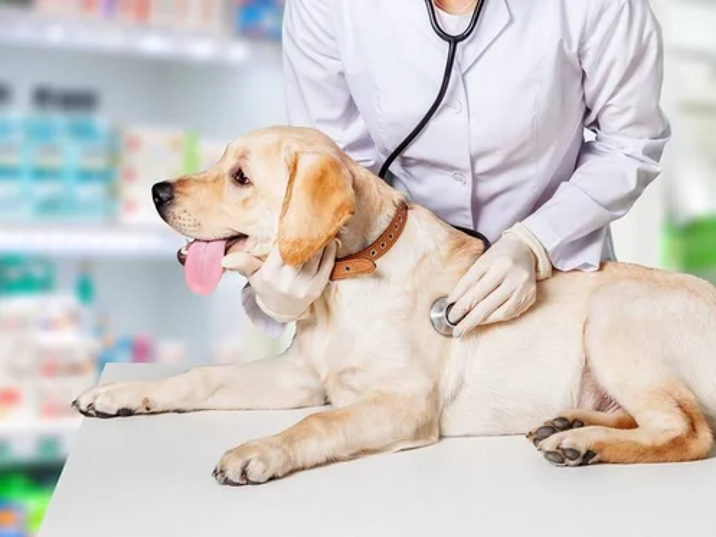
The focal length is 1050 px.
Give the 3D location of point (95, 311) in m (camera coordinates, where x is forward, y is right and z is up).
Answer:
(2.89, -0.72, -0.12)

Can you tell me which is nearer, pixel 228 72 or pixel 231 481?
pixel 231 481

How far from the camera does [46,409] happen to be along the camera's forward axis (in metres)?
2.72

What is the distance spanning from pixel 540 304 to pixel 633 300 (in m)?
0.11

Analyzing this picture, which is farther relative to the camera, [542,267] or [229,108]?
[229,108]

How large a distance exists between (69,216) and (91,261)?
307 millimetres

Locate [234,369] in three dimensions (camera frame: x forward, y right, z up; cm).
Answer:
(139, -16, -13)

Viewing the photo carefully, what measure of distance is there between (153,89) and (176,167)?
33cm

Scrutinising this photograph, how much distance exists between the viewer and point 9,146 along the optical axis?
2.69 meters

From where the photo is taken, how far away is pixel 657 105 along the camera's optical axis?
1.43 meters

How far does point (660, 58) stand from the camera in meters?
1.42

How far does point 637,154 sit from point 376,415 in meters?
0.55

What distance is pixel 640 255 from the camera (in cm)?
301

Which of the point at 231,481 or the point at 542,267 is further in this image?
the point at 542,267

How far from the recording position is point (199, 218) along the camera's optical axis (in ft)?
4.02

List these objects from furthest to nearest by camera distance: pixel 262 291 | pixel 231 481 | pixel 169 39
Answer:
pixel 169 39
pixel 262 291
pixel 231 481

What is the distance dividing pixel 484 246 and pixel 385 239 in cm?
17

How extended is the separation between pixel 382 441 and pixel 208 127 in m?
2.08

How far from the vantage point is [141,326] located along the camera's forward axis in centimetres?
310

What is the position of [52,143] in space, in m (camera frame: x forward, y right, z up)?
(2.71, -0.78, 0.32)

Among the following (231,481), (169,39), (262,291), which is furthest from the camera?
(169,39)

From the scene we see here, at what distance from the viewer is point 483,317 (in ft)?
4.05

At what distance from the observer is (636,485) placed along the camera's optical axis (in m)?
1.02
